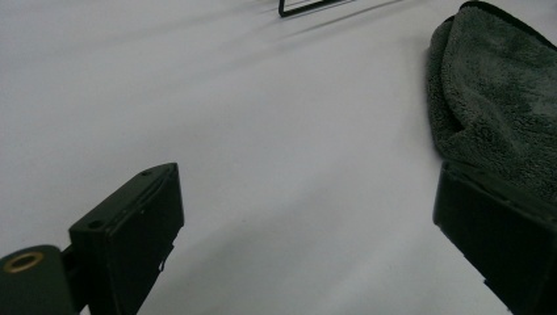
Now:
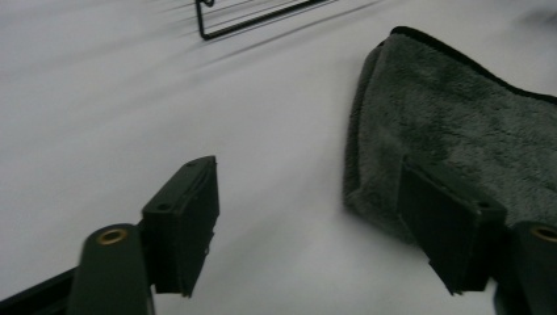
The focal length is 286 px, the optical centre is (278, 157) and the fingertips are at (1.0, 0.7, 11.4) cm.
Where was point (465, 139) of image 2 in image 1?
[542, 97]
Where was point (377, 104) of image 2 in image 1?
[457, 67]
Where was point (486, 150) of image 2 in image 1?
out of view
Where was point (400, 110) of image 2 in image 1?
[476, 73]
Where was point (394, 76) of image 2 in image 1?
[470, 43]
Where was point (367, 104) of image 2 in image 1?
[447, 67]
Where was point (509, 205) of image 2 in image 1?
out of view
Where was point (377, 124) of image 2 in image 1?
[461, 82]
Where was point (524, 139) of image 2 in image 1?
out of view
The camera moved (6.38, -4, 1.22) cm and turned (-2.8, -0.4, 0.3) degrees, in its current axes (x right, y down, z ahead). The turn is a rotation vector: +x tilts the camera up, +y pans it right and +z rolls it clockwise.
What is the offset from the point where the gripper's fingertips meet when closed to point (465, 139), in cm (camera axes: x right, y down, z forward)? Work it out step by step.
Match in image 1: (542, 97)
Lens distortion: small
Corrected for the turn = (542, 97) rotated by (2.8, 0.4, -0.3) degrees = (548, 80)
Disparity in x = 548 - 465 = 83 px
Pixels from centre = 548 - 278 = 270 px
Depth = (focal length * move right - pixels from centre * move ahead) / disparity = (286 * 6.38 - 270 * 1.22) / 83 = (1824.68 - 329.4) / 83 = 1495.28 / 83 = 18.0 cm
Right of the camera = (x - centre x) * depth / focal length = (465 - 278) * 18.0 / 286 = 11.8 cm
Down from the camera = (y - centre y) * depth / focal length = (139 - 157) * 18.0 / 286 = -1.1 cm
Offset = (right, down, depth) - fingertips = (11.8, -1.1, 18.0) - (1.0, 0.7, 11.4) = (10.8, -1.8, 6.6) cm
Between the fingers? no
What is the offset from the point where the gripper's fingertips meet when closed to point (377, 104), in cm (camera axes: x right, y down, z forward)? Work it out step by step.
Match in image 1: (457, 67)
Lens distortion: small
Corrected for the turn = (457, 67) rotated by (2.8, 0.4, -0.3) degrees = (462, 50)
Disparity in x = 462 - 377 = 85 px
Pixels from centre = 462 - 278 = 184 px
Depth = (focal length * move right - pixels from centre * move ahead) / disparity = (286 * 6.38 - 184 * 1.22) / 85 = (1824.68 - 224.48) / 85 = 1600.2 / 85 = 18.8 cm
Right of the camera = (x - centre x) * depth / focal length = (377 - 278) * 18.8 / 286 = 6.5 cm
Down from the camera = (y - centre y) * depth / focal length = (104 - 157) * 18.8 / 286 = -3.5 cm
Offset = (right, down, depth) - fingertips = (6.5, -3.5, 18.8) - (1.0, 0.7, 11.4) = (5.5, -4.2, 7.4) cm
Between the fingers? no
